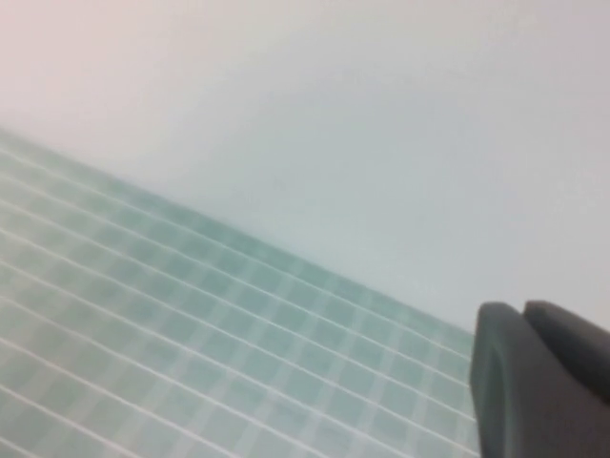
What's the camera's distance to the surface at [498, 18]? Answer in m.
0.479 m.
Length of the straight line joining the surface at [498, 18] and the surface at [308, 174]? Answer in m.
0.249 m.
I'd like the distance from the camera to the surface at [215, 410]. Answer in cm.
53.0 cm.
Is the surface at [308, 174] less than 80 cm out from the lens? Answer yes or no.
Yes.
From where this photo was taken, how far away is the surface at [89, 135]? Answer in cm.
71.6 cm.
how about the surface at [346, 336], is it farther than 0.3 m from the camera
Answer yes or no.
Yes.
